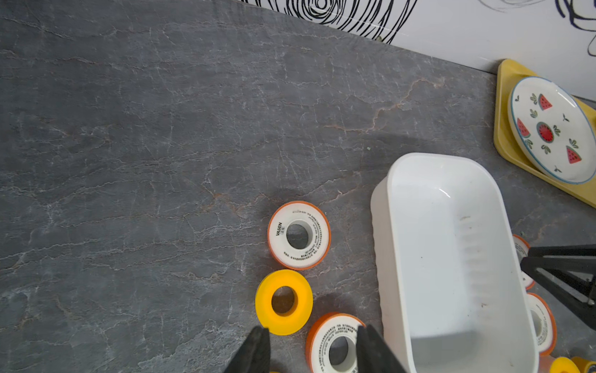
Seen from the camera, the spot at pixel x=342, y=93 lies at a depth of 0.368 m.
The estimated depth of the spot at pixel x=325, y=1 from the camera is 0.398 m.
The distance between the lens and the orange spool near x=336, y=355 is 0.257 m.
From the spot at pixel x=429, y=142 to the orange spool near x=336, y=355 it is 0.315 m.
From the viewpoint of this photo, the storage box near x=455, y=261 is 0.315 m away.
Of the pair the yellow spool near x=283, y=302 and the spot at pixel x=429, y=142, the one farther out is the spot at pixel x=429, y=142.
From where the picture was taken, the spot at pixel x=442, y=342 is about 0.279 m away.
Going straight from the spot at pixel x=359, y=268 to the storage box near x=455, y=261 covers 0.143 m.
